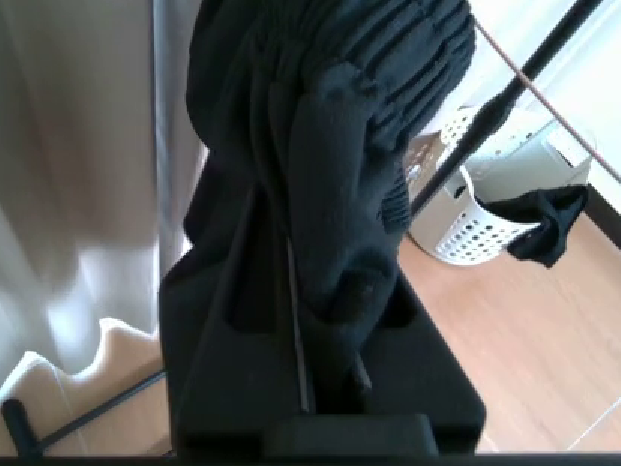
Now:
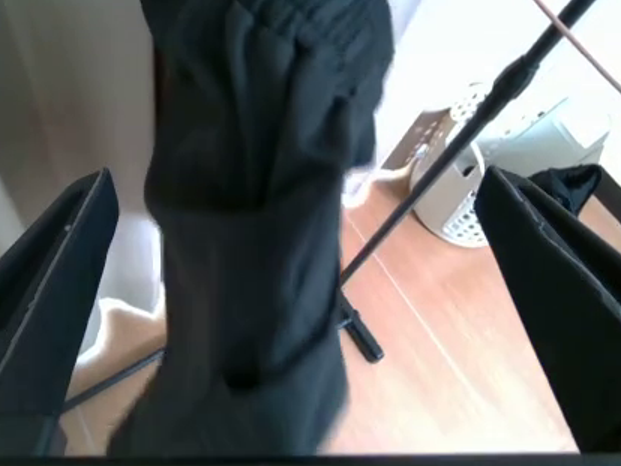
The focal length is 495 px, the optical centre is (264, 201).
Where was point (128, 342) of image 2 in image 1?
[127, 364]
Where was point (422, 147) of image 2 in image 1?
[414, 168]
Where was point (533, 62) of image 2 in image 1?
[509, 101]
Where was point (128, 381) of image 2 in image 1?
[128, 404]
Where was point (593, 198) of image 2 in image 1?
[584, 216]
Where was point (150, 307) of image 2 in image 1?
[150, 330]
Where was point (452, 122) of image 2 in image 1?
[442, 145]
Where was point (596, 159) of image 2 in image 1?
[583, 179]
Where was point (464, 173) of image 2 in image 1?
[455, 194]
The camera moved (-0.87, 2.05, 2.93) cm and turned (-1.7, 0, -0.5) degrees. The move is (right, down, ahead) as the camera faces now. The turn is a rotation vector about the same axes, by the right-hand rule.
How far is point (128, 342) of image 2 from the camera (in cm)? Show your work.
In image 1: (127, 364)
Lens distortion: small
Without the rotation = (127, 364) rotated by (1.7, 0, 0.5) degrees = (127, 347)
Parallax in y = 347 - 342 = 5 px, too small to triangulate
Depth by eye ≈ 112.7 cm
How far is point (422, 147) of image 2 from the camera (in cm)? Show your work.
In image 1: (414, 168)
Lens distortion: small
Without the rotation = (414, 168) rotated by (1.7, 0, 0.5) degrees = (415, 155)
Parallax in y = 155 - 147 = 8 px, too small to triangulate
Depth by eye ≈ 134.8 cm
